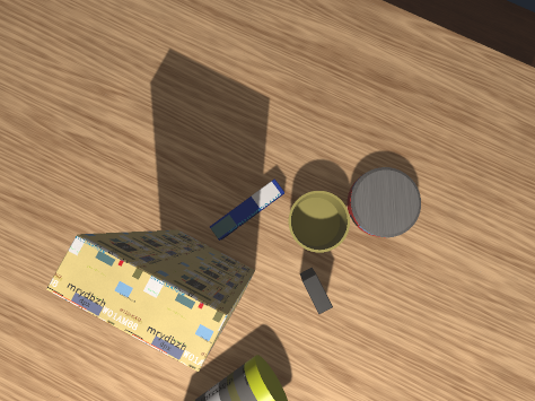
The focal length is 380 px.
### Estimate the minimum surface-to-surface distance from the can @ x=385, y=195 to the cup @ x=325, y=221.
about 0.9 cm

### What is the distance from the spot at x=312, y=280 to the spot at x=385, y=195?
about 13.5 cm

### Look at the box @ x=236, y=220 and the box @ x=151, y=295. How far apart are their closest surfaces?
about 1.5 cm

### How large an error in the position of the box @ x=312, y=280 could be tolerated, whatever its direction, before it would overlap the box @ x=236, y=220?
about 9.2 cm

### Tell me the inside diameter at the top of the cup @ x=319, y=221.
about 6.4 cm

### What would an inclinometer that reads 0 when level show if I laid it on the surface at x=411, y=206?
about 0 degrees

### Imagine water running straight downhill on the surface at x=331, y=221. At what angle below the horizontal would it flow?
about 0 degrees

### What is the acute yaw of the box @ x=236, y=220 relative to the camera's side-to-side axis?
about 36 degrees

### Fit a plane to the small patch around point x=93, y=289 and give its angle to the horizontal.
about 0 degrees

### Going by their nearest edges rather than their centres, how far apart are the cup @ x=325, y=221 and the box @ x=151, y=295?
about 6.3 cm

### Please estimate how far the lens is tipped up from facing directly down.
about 4 degrees

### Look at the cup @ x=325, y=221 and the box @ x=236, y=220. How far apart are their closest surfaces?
about 1.9 cm

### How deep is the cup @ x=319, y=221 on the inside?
about 4.7 cm

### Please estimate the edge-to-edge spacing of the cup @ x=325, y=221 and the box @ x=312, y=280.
about 2.2 cm

